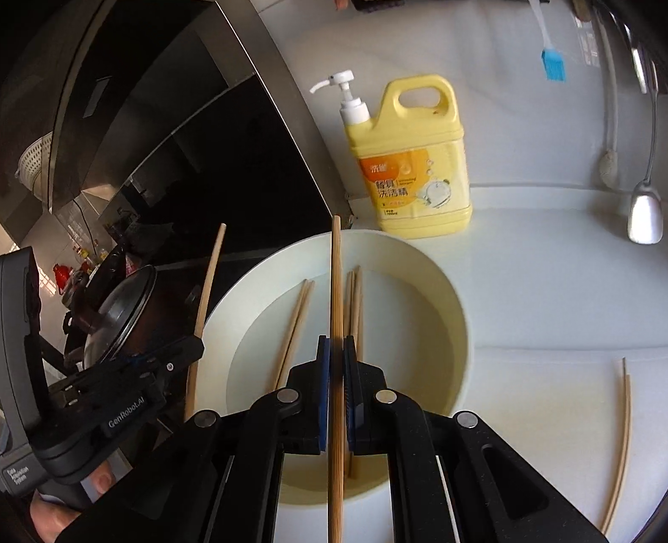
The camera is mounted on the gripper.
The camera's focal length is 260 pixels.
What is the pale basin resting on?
The pale basin is resting on the white counter.
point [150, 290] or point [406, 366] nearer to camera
point [406, 366]
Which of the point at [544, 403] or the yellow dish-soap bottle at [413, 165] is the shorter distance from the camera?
the point at [544, 403]
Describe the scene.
A black gripper holds a wooden chopstick upright in a kitchen, above a pale basin with more chopsticks in it. A yellow pump bottle stands on the white counter behind, and utensils hang at the upper right. Dark glossy panels and a lidded pot are on the left.
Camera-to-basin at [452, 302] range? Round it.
20 cm
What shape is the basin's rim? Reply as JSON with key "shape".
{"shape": "round"}
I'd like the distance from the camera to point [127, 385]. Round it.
9 cm
